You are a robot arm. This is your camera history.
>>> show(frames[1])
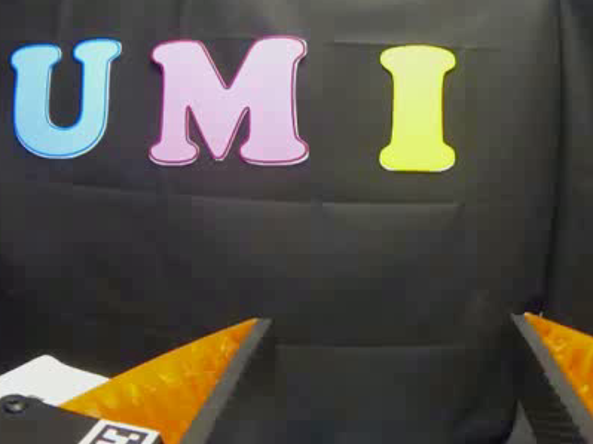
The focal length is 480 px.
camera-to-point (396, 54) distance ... 38 inches
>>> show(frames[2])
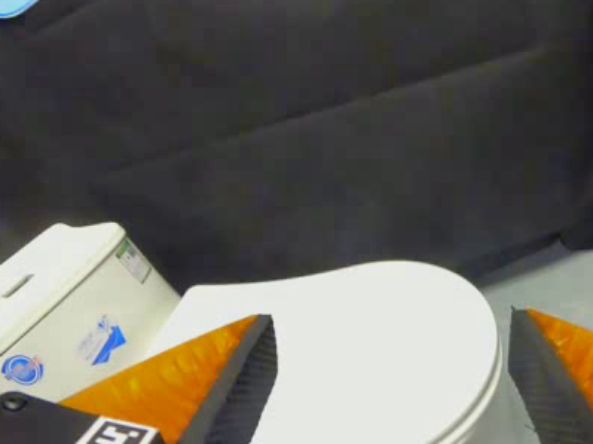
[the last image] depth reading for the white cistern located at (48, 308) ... 21 inches
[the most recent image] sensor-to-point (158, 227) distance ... 46 inches
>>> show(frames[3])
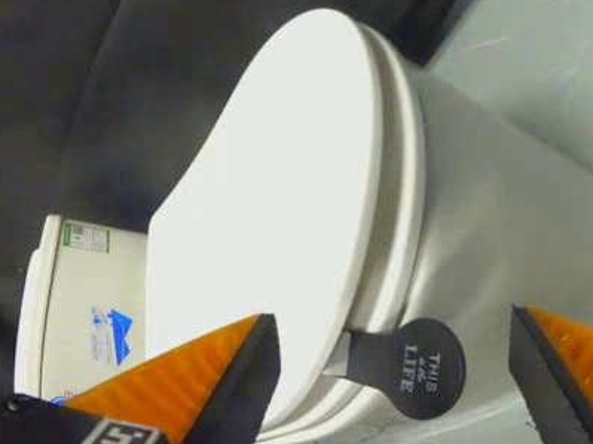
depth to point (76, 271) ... 23 inches
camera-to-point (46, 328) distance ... 20 inches
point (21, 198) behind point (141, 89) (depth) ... 7 inches
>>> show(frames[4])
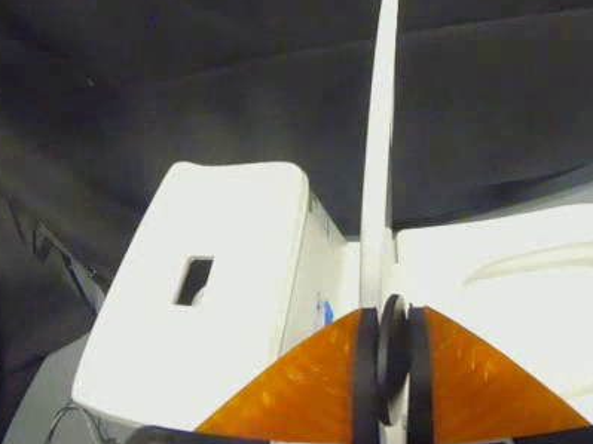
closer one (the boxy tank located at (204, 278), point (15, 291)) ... The boxy tank located at (204, 278)
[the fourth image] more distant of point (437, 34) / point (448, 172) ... Point (448, 172)
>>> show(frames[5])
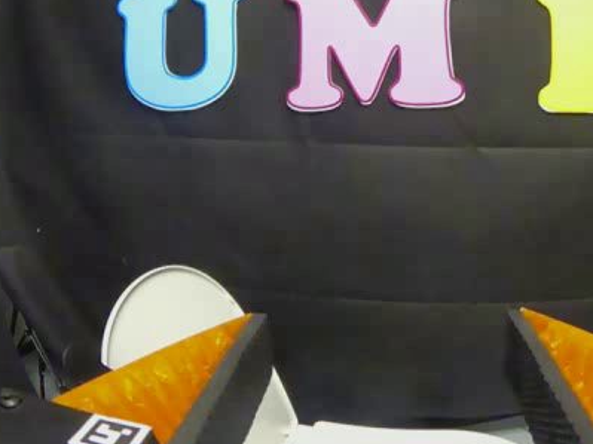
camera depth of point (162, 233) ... 47 inches
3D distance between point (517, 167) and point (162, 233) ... 34 inches
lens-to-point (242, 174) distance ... 42 inches
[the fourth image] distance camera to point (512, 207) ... 47 inches
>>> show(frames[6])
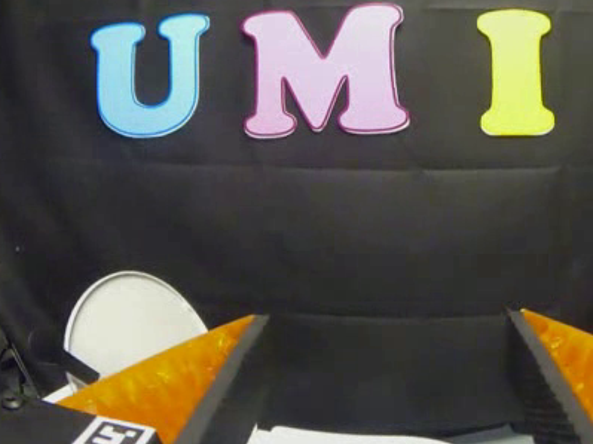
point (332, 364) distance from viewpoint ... 47 inches
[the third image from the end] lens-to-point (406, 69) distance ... 33 inches
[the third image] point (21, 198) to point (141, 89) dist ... 20 inches
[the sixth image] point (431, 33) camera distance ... 36 inches
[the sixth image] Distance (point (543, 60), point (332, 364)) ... 39 inches
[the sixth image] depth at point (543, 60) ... 34 inches
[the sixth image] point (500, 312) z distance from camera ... 41 inches
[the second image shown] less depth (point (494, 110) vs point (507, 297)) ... Point (494, 110)
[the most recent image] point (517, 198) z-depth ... 38 inches
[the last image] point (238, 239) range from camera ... 45 inches
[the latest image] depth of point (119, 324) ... 24 inches
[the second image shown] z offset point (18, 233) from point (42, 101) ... 12 inches
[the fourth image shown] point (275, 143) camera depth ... 41 inches
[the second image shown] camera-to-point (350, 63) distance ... 32 inches
